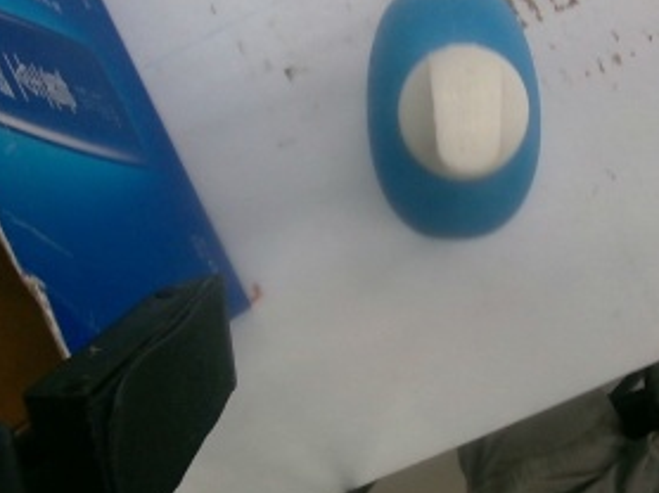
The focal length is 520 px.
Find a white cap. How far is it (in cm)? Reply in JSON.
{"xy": [463, 100], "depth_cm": 12.0}
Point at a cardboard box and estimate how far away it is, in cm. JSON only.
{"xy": [58, 228], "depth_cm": 18.2}
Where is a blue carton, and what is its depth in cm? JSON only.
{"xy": [55, 136], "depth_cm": 20.3}
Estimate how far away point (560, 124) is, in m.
0.311
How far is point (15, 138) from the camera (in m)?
0.180
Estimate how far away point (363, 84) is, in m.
0.309
